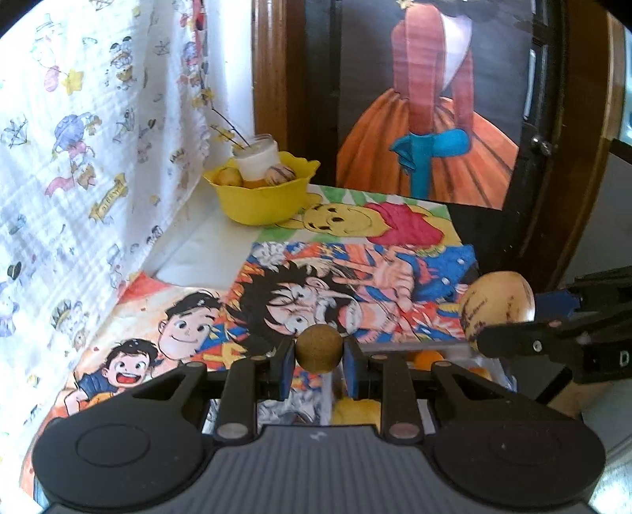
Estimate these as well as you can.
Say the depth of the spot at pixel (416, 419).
About 63 millimeters
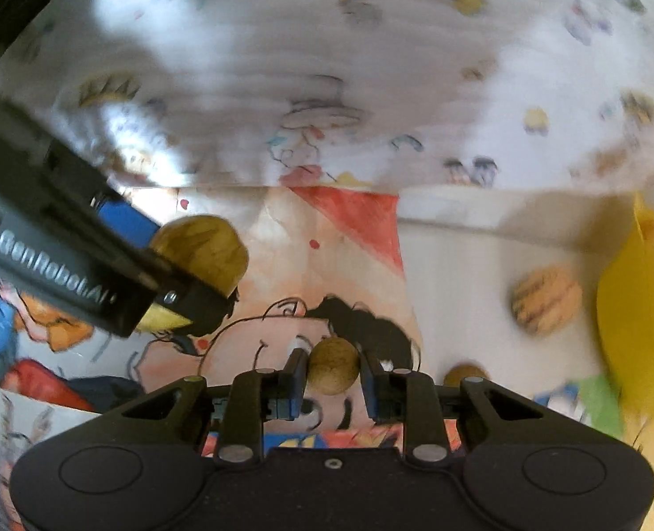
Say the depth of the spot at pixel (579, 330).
About 214 millimeters
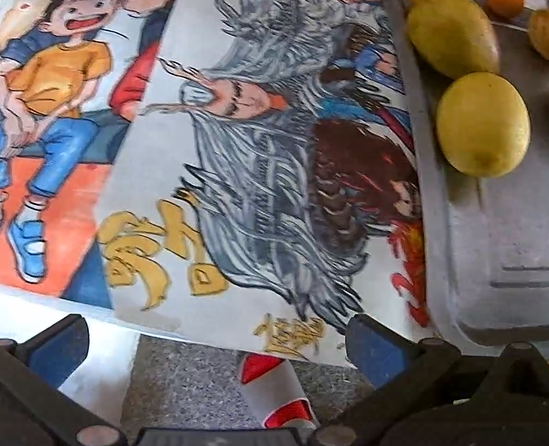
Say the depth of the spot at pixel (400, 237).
About 195 millimeters
